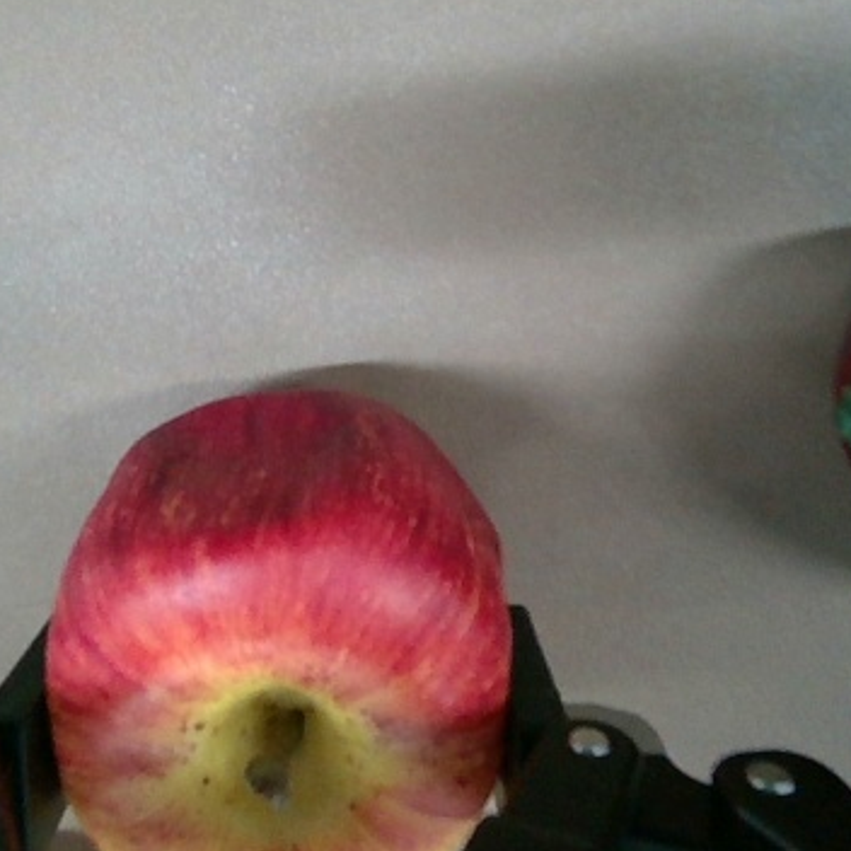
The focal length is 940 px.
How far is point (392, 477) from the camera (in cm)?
12.5
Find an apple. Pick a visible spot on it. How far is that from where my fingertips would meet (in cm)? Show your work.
Where the fingertips would meet: at (289, 678), depth ≈ 16.4 cm
Apple: at (279, 646), depth ≈ 11.4 cm
Ahead = object depth - fingertip depth = 11.4 - 16.4 = -5.0 cm
Right of the fingertips ≈ 0.2 cm
Down from the fingertips ≈ -2.3 cm
Total distance = sqrt(ahead^2 + right^2 + down^2) = sqrt((-5.0)^2 + 0.2^2 + (-2.3)^2) = 5.5 cm
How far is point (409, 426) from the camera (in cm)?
15.1
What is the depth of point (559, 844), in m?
0.089
